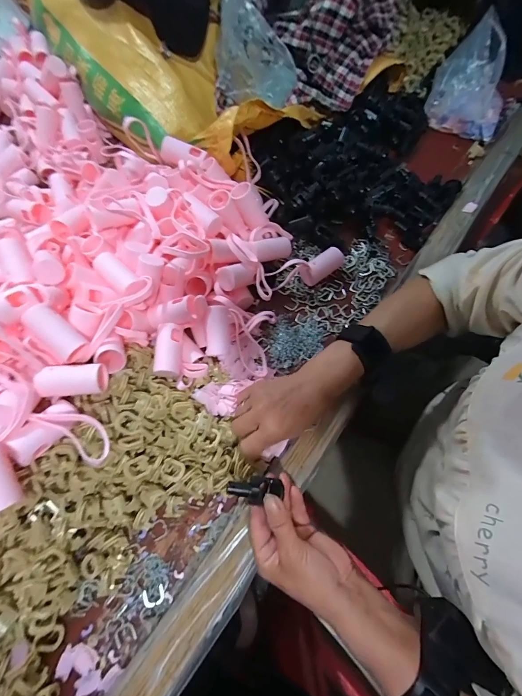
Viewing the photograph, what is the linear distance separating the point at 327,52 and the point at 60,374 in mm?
682

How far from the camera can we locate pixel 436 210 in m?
0.526

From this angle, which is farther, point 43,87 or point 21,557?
point 43,87

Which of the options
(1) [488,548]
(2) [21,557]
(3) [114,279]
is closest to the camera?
(1) [488,548]

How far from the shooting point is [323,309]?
483 millimetres

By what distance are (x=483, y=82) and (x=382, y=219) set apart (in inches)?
11.44

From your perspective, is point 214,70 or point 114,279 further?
point 214,70

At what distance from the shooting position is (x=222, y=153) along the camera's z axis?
1.513 ft

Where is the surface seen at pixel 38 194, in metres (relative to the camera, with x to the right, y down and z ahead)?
(-0.344, -0.236, 0.524)

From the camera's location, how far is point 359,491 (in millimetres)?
461

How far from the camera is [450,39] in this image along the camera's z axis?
703mm

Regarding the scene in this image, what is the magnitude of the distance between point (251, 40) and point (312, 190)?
0.880ft

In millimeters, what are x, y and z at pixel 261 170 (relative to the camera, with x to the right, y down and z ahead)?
(2, -263, 504)

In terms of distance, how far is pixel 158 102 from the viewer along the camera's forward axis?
1.678ft

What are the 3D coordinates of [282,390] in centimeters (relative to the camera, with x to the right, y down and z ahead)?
(2.3, 4.5, 35.2)

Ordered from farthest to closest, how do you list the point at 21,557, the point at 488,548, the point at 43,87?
the point at 43,87 > the point at 21,557 > the point at 488,548

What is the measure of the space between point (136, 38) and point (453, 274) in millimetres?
576

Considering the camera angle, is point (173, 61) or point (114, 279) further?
point (173, 61)

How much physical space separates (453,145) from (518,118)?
0.136 metres

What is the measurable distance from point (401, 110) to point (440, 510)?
652mm

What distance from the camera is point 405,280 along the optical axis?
49.4cm

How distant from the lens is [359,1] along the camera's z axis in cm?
55.4

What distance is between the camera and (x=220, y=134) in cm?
45.1
